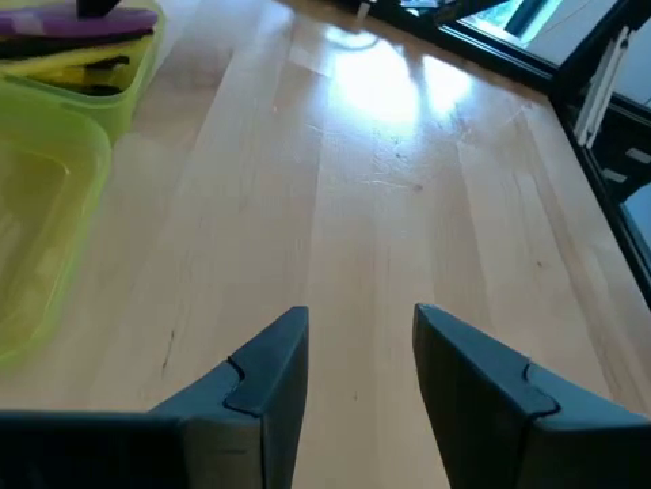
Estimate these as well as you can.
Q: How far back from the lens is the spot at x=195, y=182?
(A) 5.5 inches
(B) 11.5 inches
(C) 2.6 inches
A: B
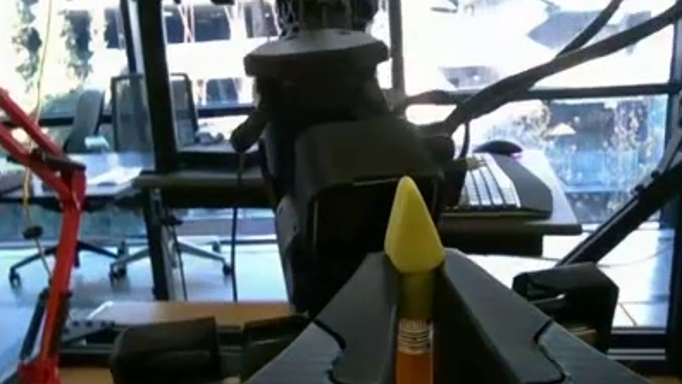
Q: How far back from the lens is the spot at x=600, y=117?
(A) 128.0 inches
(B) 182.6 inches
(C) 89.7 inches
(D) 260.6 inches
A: A
